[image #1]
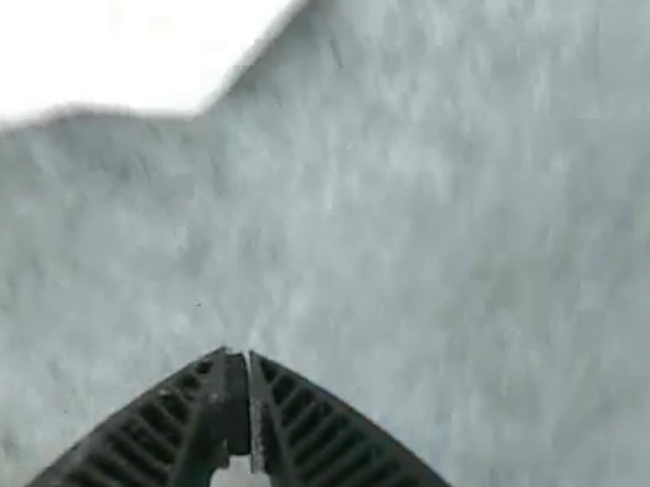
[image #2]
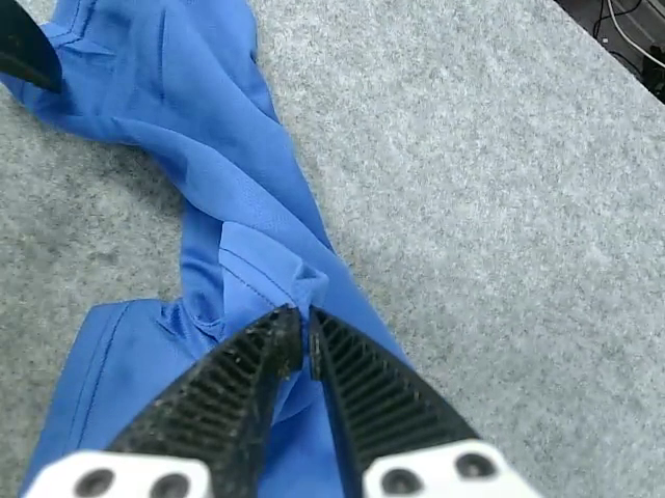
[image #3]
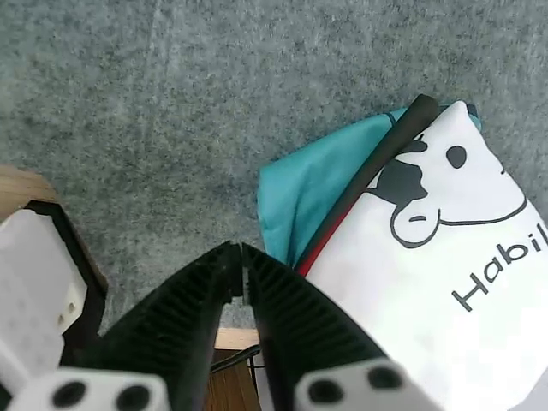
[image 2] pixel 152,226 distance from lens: 24.0 cm
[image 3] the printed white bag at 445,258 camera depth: 18.8 cm
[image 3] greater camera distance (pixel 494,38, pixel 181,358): pixel 494,38
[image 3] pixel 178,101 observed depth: 19.9 cm
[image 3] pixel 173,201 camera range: 21.6 cm
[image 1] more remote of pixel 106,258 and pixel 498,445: pixel 498,445
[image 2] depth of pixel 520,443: 25.4 cm
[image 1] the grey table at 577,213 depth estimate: 24.0 cm
